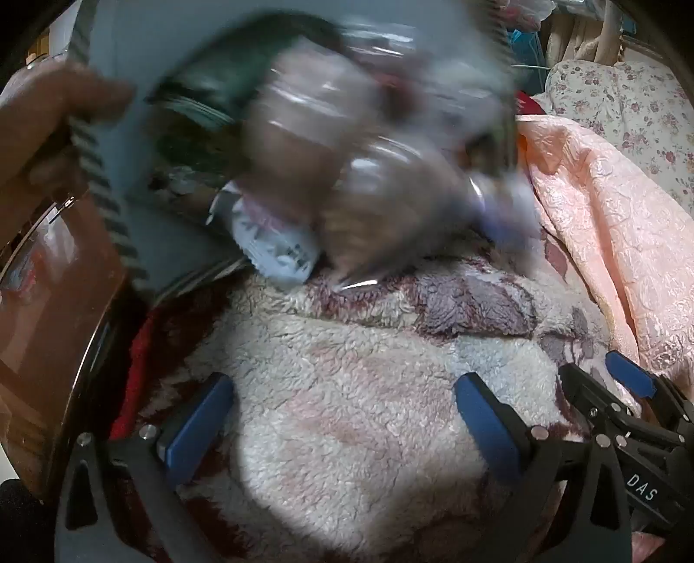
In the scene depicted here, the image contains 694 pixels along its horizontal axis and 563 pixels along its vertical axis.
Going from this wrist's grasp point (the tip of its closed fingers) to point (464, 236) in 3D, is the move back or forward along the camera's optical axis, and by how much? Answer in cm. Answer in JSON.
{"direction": "forward", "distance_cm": 2.8}

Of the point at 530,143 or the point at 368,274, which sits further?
the point at 530,143

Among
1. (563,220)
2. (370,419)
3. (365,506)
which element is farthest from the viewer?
(563,220)

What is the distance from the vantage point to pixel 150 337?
0.394ft

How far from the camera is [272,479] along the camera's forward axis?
80 millimetres

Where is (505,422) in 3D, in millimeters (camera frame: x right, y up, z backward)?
(52, -40, -68)

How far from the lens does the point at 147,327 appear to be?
12.4cm

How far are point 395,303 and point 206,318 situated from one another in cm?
9.3

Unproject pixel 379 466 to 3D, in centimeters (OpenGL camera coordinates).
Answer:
(1.3, -6.3, -8.5)

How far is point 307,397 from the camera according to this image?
0.102 meters

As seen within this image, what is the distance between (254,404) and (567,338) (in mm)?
180

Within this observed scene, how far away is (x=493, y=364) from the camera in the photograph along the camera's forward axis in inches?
4.38

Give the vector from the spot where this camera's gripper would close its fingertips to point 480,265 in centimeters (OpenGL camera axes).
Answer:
(8.3, 5.5, -1.5)

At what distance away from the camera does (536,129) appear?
0.192 meters

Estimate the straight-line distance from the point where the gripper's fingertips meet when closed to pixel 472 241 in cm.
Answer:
11.5

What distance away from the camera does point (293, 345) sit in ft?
0.374

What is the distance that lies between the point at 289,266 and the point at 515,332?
118 millimetres

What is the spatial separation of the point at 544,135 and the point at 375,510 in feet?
1.156

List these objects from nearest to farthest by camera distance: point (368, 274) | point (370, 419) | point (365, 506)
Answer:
point (365, 506), point (370, 419), point (368, 274)

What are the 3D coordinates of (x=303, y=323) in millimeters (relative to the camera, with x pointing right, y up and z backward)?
(-18, -11, -118)

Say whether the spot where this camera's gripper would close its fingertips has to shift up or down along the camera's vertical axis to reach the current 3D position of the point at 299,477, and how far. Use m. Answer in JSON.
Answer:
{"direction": "down", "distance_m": 0.032}

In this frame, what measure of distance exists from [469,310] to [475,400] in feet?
0.147

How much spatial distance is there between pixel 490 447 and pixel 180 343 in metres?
0.144

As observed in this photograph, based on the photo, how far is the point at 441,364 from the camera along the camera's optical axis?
11.0cm

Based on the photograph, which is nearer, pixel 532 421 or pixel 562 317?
pixel 532 421

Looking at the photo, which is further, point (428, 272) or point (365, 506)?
point (428, 272)

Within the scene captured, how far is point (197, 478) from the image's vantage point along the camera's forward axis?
77 millimetres
